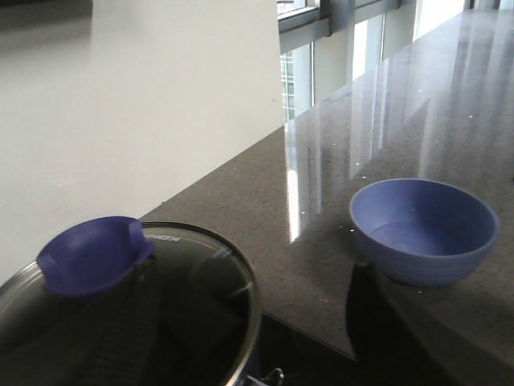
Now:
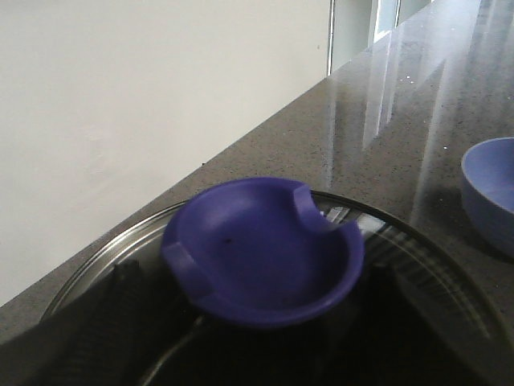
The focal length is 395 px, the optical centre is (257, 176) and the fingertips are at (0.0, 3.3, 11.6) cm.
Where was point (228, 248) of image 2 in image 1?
[84, 259]
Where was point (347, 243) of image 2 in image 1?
[141, 253]
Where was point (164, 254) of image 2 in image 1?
[40, 262]
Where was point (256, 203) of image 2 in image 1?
[105, 233]
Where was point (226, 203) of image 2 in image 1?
[85, 233]
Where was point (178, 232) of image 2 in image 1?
[49, 249]
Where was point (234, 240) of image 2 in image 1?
[90, 255]
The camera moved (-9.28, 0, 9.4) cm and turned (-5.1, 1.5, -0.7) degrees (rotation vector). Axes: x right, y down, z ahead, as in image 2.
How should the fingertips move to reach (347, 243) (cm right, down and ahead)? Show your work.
Match in image 1: (141, 253)
Lens distortion: small
Corrected for the turn = (141, 253) rotated by (5.1, -1.5, 0.7) degrees = (131, 216)
Shift in x = 131 - 347 = -216 px
Pixels from centre = 131 - 257 = -126 px
Depth = (focal length * move right - pixels from centre * move ahead) / shift = (395 * (-9.28) - (-126) * 9.4) / (-216) = (-3665.6 - (-1184.4)) / (-216) = -2481.2 / (-216) = 11.5 cm
Right of the camera = (x - centre x) * depth / focal length = (347 - 257) * 11.5 / 395 = 2.6 cm
Down from the camera = (y - centre y) * depth / focal length = (243 - 176) * 11.5 / 395 = 2.0 cm
From the fingertips = (right, down, depth) - fingertips = (2.6, 2.0, 11.5) - (0.0, 3.3, 11.6) = (2.6, -1.3, -0.1) cm
Would the fingertips close on that exact spot? maybe
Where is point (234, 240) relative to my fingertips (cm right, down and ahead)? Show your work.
Match in image 1: (90, 255)
Lens distortion: small
Corrected for the turn = (90, 255) rotated by (5.1, -1.5, 0.7) degrees = (79, 218)
Shift in x = 79 - 234 = -155 px
Pixels from centre = 79 - 257 = -178 px
Depth = (focal length * move right - pixels from centre * move ahead) / shift = (395 * (-9.28) - (-178) * 9.4) / (-155) = (-3665.6 - (-1673.2)) / (-155) = -1992.4 / (-155) = 12.9 cm
Right of the camera = (x - centre x) * depth / focal length = (234 - 257) * 12.9 / 395 = -0.8 cm
Down from the camera = (y - centre y) * depth / focal length = (240 - 176) * 12.9 / 395 = 2.1 cm
From the fingertips = (right, down, depth) - fingertips = (-0.8, 2.1, 12.9) - (0.0, 3.3, 11.6) = (-0.8, -1.2, 1.3) cm
Would the fingertips close on that exact spot? no
